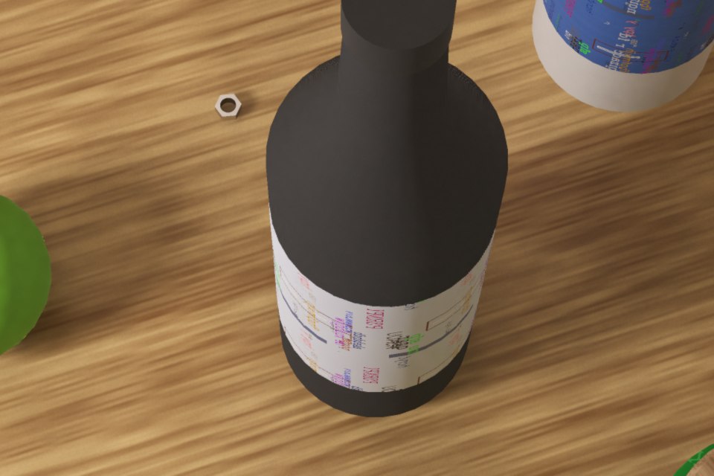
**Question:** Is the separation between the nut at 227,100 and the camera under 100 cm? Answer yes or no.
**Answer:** Yes.

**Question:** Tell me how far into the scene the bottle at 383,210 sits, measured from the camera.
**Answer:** 59.4 cm.

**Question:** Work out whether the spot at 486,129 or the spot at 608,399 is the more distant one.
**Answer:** The spot at 608,399.

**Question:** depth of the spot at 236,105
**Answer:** 82.7 cm.

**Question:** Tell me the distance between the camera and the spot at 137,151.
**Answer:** 82.6 cm.

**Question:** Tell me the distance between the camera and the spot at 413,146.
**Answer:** 57.6 cm.

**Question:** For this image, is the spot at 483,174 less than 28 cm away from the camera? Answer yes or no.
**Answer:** No.

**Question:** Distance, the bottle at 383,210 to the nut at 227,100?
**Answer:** 25.0 cm.

